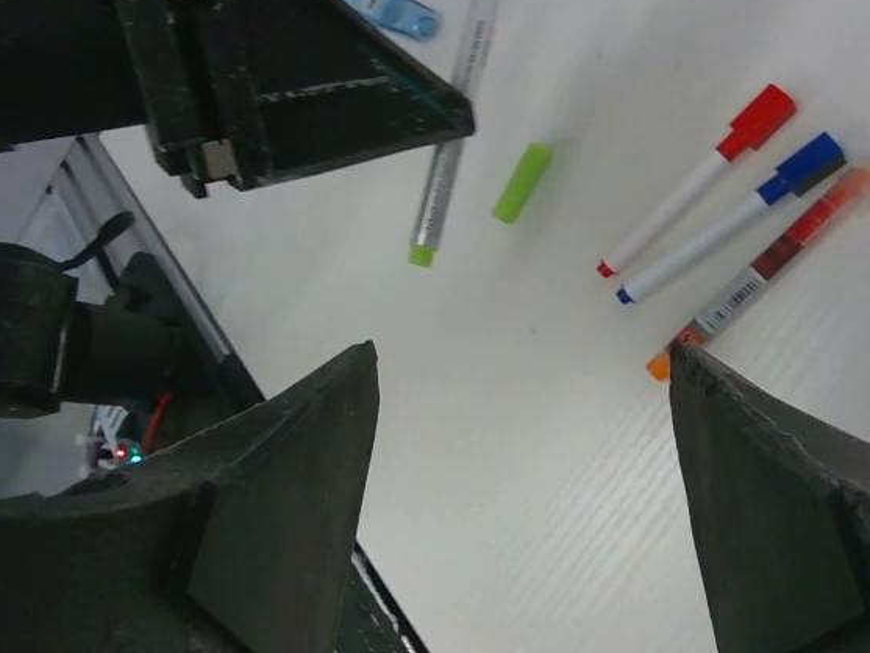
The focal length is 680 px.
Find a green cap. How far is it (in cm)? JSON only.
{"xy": [522, 181], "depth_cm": 32.9}
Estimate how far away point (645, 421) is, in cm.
27.6
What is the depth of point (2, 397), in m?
0.356
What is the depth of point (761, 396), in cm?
11.0
